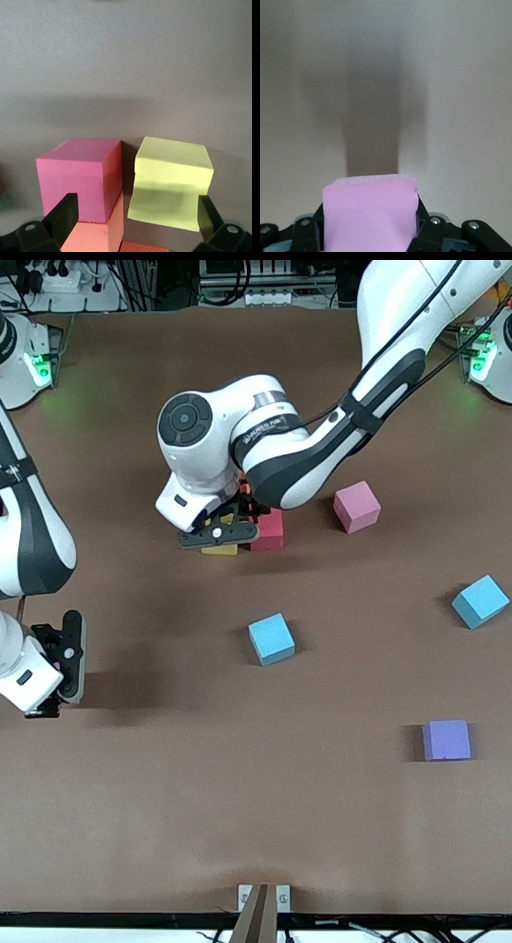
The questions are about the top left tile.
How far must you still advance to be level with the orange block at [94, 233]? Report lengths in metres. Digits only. 0.016
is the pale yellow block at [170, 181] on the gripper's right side yes
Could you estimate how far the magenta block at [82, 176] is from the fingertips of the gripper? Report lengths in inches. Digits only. 2.1
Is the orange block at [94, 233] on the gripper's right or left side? left
